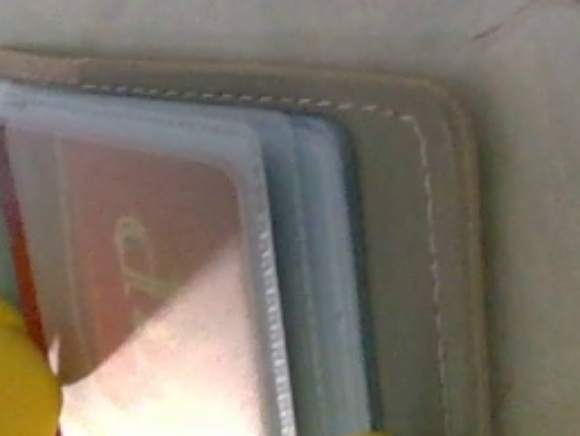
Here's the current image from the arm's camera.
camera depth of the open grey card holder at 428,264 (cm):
8.9
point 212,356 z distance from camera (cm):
11.2
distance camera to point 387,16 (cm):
8.9
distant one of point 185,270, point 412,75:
point 185,270
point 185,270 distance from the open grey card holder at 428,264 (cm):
3.5
